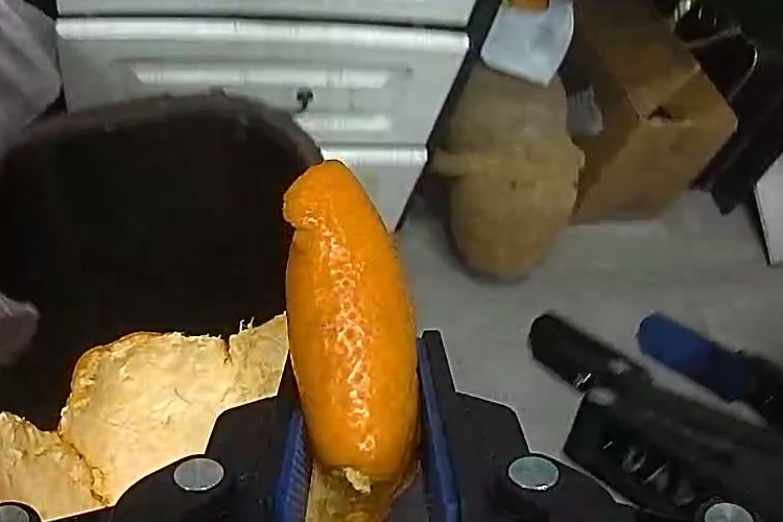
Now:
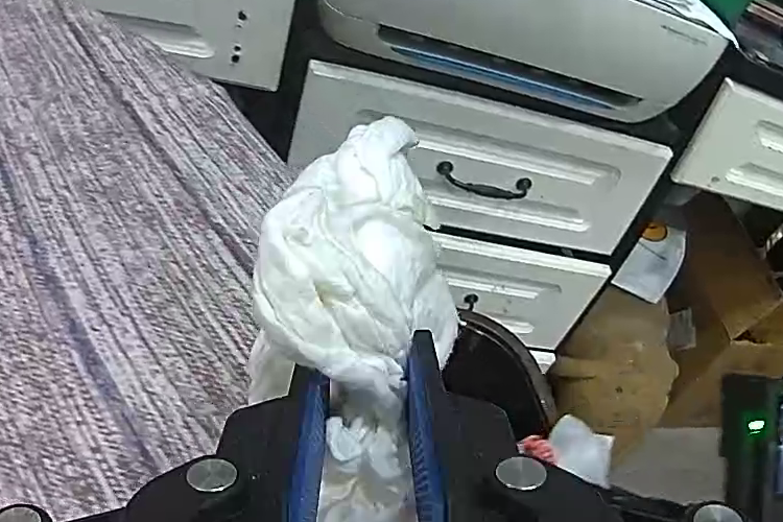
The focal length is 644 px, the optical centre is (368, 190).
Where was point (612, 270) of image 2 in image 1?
[473, 43]
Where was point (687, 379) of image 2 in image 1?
[596, 168]
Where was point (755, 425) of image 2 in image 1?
moved
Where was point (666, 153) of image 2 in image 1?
out of view
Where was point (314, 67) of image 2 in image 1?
out of view
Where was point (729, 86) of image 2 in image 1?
out of view
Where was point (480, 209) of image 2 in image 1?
out of view
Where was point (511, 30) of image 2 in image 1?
out of view
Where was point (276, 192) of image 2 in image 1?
out of view
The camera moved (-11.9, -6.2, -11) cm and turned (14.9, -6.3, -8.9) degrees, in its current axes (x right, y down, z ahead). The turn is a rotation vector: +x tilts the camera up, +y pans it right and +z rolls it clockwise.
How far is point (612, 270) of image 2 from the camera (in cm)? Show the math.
Match in image 1: (473, 43)
Lens distortion: too large to triangulate
Depth ~ 81.6 cm
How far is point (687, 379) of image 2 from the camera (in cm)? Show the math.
Match in image 1: (596, 168)
Lens distortion: too large to triangulate
Depth ~ 103.1 cm
